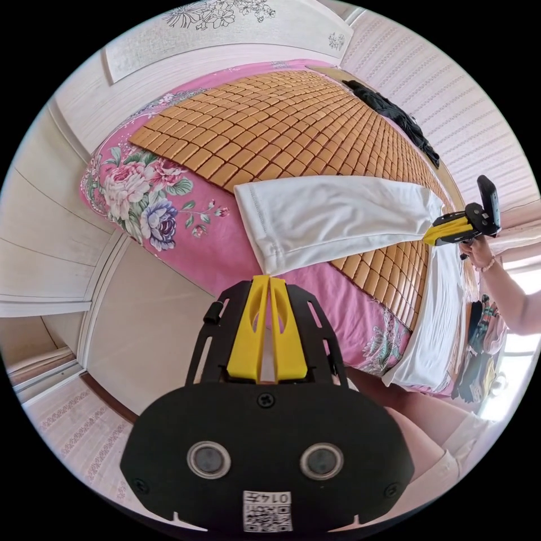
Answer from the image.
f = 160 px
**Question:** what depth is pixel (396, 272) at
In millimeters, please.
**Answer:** 276 millimeters

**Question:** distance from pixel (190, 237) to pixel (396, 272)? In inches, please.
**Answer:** 15.3 inches

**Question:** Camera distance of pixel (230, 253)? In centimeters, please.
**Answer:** 21.4 centimeters

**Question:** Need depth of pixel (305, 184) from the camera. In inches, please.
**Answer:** 9.3 inches

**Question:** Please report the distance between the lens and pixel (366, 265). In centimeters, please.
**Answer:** 26.1 centimeters

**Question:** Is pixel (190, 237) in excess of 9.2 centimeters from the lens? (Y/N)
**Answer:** Y

